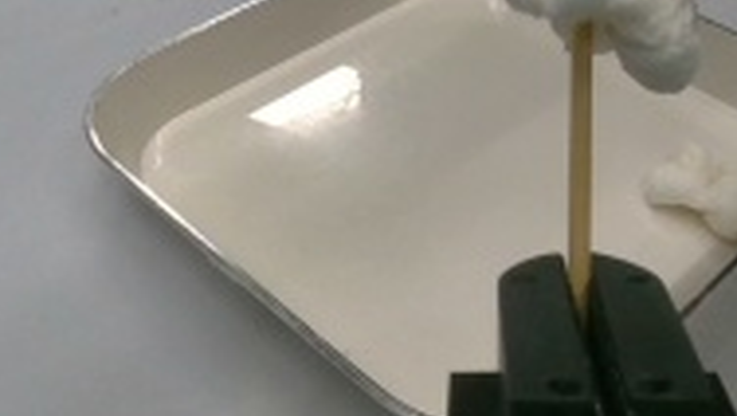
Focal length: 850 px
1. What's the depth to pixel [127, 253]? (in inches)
around 8.2in
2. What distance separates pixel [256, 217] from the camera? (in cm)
around 21.2cm
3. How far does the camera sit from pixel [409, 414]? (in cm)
around 15.0cm
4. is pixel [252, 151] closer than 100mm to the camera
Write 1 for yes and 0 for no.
0
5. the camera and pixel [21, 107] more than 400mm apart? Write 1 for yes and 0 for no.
0
